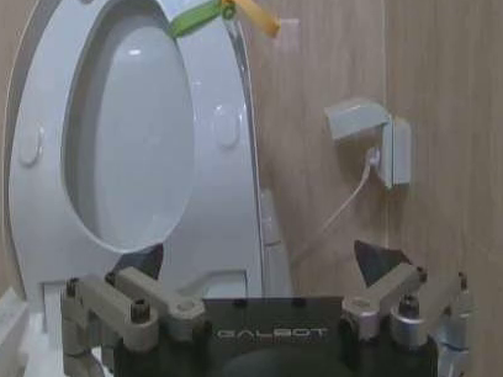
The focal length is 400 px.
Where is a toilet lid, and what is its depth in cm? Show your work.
Location: (131, 144)
Opposite edges: (7, 111), (248, 93)
Size in the image = √((248 - 7)² + (111 - 93)²) = 242 px
Physical size ≈ 36.7 cm
Depth = focal length · physical size / size in the image = 400 · 36.7 / 242 = 60.7 cm
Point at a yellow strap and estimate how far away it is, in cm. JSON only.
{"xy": [254, 15], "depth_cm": 57.3}
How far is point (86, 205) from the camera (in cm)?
62.2
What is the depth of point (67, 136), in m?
0.598
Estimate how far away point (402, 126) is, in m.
0.784
